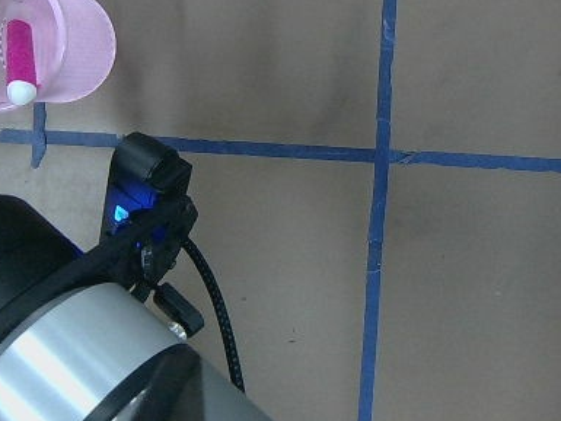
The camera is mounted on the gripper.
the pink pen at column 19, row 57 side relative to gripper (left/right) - Left.
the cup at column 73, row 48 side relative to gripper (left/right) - Left.
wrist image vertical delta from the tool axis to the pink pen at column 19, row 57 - Up by 3 inches.
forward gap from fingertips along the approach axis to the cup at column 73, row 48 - 10 inches.
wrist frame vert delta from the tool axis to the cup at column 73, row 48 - Up by 3 inches.
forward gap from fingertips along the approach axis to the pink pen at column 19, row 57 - 10 inches.
